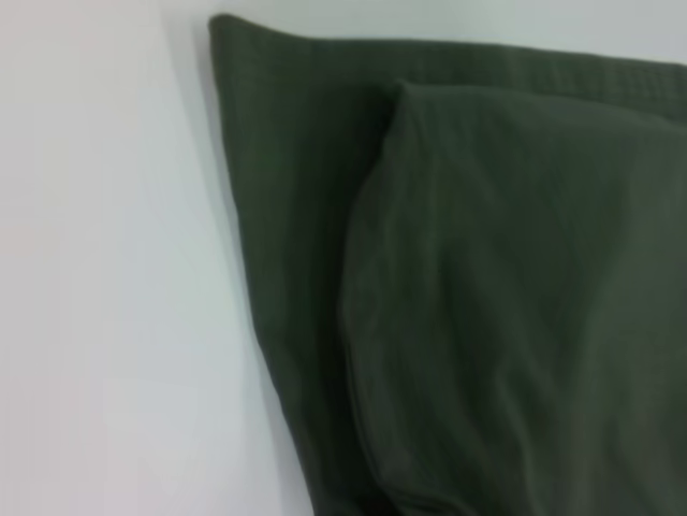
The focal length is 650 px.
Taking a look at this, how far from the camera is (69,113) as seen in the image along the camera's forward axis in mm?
205

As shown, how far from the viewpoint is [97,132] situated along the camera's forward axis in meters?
0.208

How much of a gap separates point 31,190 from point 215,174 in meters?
0.057

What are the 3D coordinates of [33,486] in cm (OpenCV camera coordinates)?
(-8.3, 6.1, 18.0)

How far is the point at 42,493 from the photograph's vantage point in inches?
7.12

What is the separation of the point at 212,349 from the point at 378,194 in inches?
3.31

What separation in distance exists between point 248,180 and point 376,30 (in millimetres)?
91

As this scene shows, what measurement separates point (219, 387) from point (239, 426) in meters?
0.014

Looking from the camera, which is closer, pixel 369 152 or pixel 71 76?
pixel 71 76

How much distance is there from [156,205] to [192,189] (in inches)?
0.54

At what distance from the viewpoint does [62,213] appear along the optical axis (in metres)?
0.199

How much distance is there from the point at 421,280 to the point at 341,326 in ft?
0.114

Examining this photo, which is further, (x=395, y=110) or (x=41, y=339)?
(x=395, y=110)

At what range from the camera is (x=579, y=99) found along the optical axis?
0.315 m

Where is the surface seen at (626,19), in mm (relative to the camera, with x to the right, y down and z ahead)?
(153, -127, 347)

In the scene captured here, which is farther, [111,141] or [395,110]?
[395,110]

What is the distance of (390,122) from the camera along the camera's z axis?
25.7cm

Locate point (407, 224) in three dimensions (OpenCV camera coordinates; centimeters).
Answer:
(2.7, -1.4, 24.3)

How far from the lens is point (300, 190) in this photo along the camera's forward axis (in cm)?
23.7

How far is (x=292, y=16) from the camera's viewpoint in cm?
25.0

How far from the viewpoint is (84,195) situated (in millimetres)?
203
